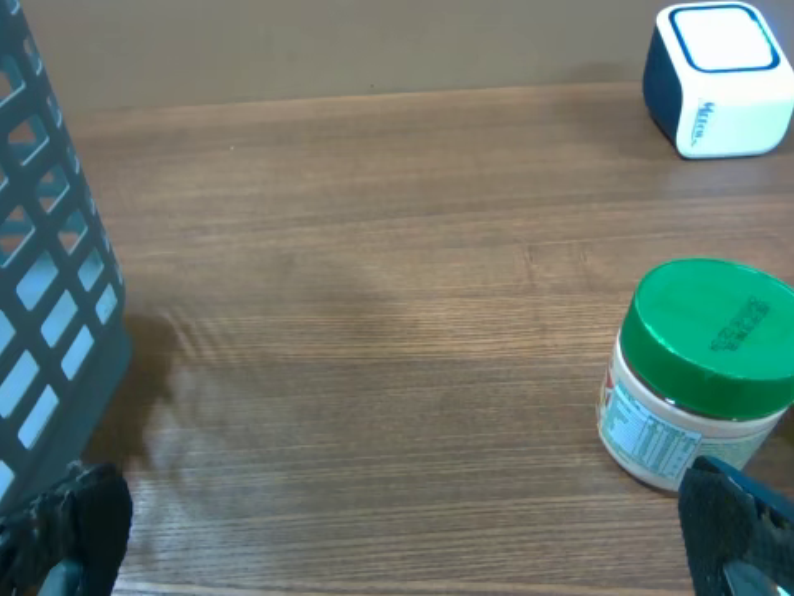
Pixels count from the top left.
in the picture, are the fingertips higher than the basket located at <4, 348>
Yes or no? No.
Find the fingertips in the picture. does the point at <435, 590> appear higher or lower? Lower.
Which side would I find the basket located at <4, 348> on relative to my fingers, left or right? Left.
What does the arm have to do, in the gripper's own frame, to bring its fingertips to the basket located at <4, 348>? 6.1 in left; 1.4 in down; 4.1 in forward.
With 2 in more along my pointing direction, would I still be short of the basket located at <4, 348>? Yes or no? Yes.
